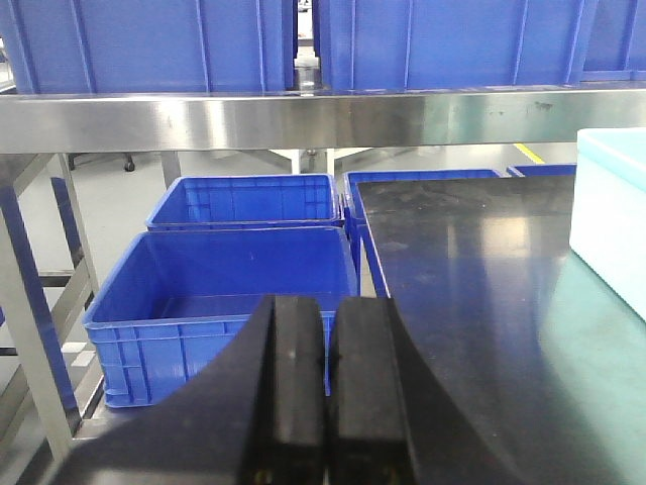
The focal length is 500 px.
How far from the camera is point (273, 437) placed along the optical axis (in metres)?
0.081

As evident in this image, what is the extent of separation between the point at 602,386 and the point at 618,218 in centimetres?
12.6

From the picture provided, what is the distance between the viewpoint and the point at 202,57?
1.919 feet

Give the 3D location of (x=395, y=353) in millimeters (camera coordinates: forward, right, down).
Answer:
(94, 16, 25)

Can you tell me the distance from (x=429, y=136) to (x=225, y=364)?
523mm

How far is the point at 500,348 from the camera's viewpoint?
0.326m

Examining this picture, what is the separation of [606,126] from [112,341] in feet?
2.420

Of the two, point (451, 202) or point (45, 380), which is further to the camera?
point (45, 380)

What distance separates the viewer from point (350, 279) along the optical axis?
933 millimetres

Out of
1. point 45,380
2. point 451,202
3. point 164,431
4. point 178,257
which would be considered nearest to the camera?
point 164,431

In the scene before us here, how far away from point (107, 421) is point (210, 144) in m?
0.536

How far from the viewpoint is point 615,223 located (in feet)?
1.185

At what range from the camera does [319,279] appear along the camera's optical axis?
3.763ft

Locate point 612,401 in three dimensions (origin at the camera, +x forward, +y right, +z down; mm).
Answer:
(286, 170, 103)

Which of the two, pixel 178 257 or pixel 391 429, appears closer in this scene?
pixel 391 429

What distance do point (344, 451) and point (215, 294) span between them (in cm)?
111.0

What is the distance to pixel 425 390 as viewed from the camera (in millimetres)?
84

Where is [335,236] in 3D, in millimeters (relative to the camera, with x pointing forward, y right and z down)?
(1105, 53, 37)

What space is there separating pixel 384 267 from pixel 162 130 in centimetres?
29.9

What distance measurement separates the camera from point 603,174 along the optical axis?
0.368 metres

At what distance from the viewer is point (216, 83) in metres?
0.600

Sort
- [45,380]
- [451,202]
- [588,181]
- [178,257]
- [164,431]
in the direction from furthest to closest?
[178,257] > [45,380] > [451,202] > [588,181] > [164,431]

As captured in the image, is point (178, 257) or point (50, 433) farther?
point (178, 257)
